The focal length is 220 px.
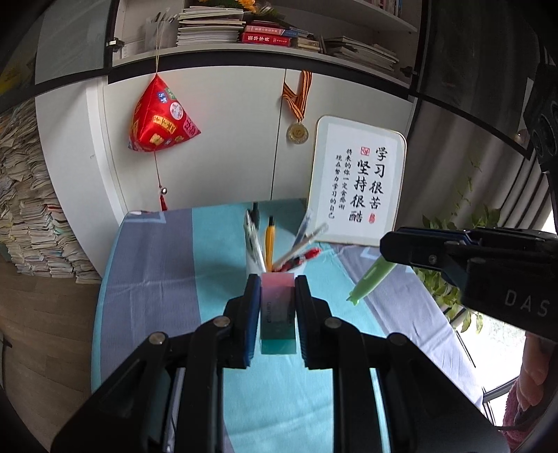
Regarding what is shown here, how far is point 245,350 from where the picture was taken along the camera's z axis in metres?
0.069

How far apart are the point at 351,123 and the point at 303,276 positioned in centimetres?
34.4

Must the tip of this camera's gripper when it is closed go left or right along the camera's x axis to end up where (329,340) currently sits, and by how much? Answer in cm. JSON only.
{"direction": "right", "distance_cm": 1.9}

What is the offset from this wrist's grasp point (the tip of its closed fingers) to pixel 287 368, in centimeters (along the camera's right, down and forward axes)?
(1.0, 14.4, 9.8)

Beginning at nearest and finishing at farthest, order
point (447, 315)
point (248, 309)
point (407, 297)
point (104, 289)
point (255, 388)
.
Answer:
point (248, 309) < point (255, 388) < point (104, 289) < point (407, 297) < point (447, 315)

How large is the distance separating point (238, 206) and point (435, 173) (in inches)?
29.41

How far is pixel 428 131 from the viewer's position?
654mm

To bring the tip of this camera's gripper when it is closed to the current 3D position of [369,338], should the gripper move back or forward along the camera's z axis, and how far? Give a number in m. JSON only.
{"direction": "back", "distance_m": 0.058}

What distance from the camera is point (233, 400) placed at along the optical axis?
0.186 metres

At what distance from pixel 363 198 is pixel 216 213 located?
0.303m

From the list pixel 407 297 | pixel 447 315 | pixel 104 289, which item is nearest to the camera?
pixel 104 289

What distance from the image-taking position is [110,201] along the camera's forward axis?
506mm

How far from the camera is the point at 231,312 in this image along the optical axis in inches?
3.53

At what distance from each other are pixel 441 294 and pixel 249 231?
27.45 inches

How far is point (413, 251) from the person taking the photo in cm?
10.2

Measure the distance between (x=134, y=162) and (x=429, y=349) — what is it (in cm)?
83.5

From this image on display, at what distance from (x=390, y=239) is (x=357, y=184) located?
29.2 centimetres

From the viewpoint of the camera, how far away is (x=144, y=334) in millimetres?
226

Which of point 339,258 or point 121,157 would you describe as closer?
point 339,258

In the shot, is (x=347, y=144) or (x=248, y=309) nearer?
(x=248, y=309)

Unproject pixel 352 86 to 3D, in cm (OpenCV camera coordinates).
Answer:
(22.9, -44.8, 54.1)

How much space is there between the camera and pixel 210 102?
1.573 feet

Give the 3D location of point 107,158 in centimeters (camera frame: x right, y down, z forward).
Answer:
(-52.4, -21.0, 46.6)

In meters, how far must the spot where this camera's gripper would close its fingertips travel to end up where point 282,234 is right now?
0.289

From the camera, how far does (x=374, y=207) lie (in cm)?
39.7

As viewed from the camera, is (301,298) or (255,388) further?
(255,388)

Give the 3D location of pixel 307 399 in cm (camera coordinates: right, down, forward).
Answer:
(3.3, 20.9, 19.7)
